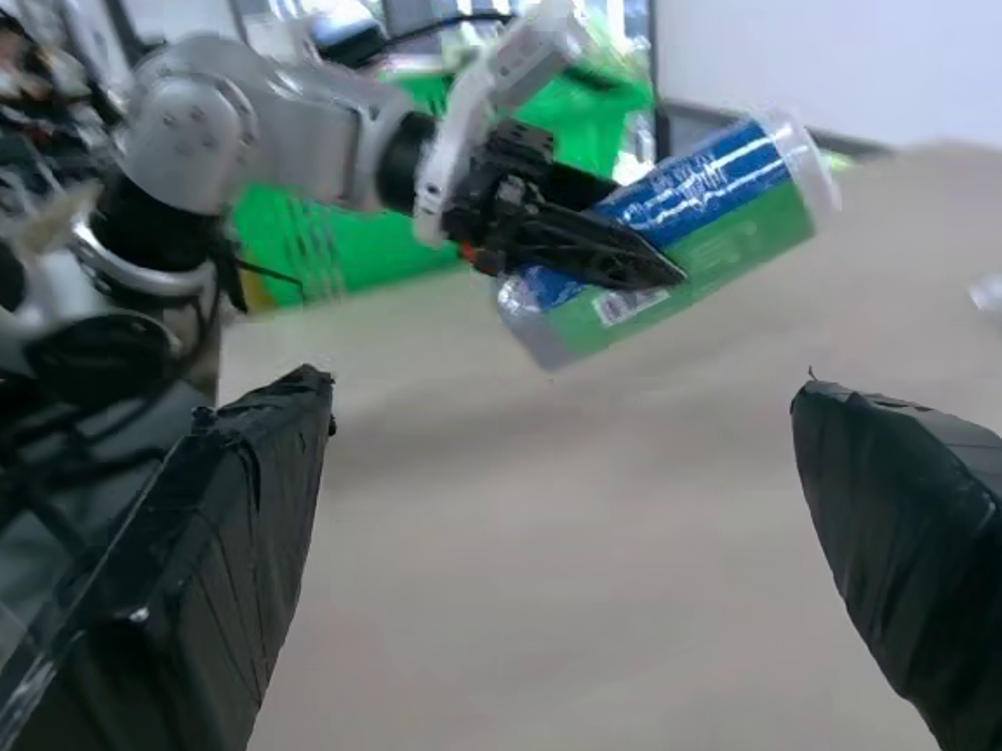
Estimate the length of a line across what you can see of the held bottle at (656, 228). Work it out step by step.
Real size ≈ 6.3 cm
Endpoints: (631, 184), (697, 300)
Size in pixels = √((697 - 631)² + (300 - 184)²) = 133 px
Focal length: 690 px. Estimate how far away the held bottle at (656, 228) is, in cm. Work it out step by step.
Distance from the camera = focal length · real size / size in pixels = 690 · 6.3 / 133 = 32.7 cm
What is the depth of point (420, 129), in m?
0.318
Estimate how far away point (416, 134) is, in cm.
31.7
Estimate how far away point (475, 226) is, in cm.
30.8
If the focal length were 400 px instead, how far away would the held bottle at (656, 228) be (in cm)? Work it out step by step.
Distance from the camera = focal length · real size / size in pixels = 400 · 6.3 / 133 = 18.9 cm
